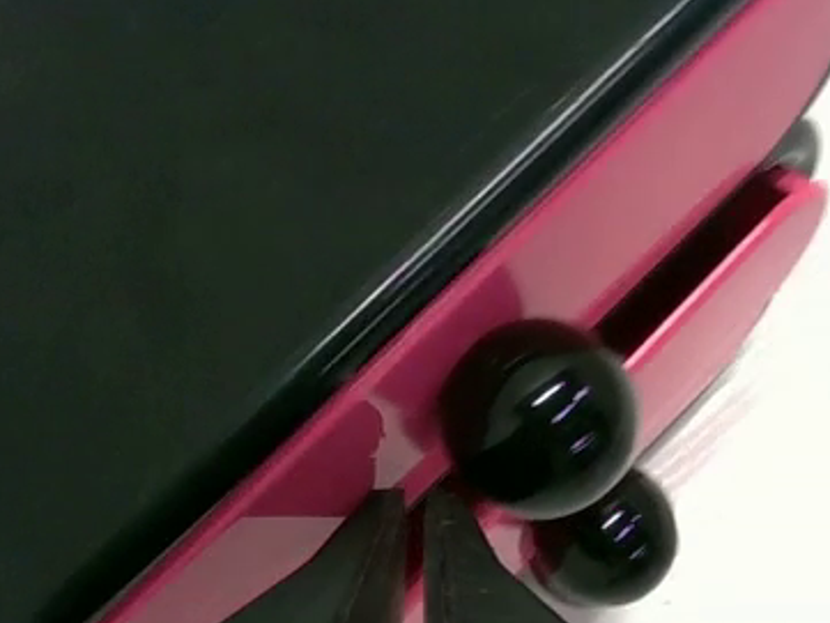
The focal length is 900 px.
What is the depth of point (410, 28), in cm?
12.1
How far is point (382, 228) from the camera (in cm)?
11.2
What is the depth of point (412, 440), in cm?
13.3
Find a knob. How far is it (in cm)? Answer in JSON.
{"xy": [536, 401], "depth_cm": 12.1}
